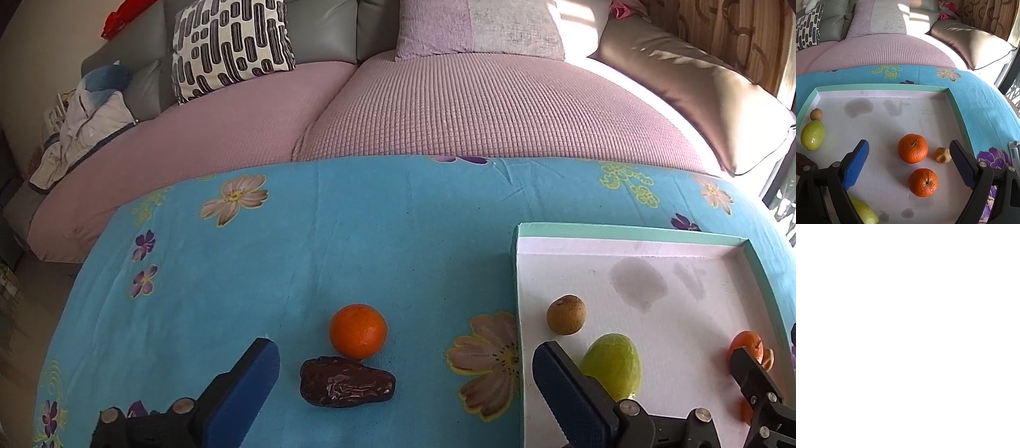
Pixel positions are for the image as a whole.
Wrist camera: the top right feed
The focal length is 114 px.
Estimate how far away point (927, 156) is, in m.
0.15
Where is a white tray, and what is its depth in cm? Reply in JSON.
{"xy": [890, 113], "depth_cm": 20.0}
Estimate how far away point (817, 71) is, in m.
0.28
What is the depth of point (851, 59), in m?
0.34
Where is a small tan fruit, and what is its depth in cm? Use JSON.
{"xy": [943, 154], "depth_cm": 13.6}
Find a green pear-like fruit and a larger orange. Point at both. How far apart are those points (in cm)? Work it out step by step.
Green pear-like fruit: at (812, 135), depth ≈ 11.9 cm
Larger orange: at (913, 148), depth ≈ 12.9 cm
Gap in the image plane ≈ 14.4 cm
Depth gap = 12.9 − 11.9 = 1.0 cm
Total distance = √(gap in the image plane² + depth gap²) = √(14.4² + 1.0²) = 14.4 cm
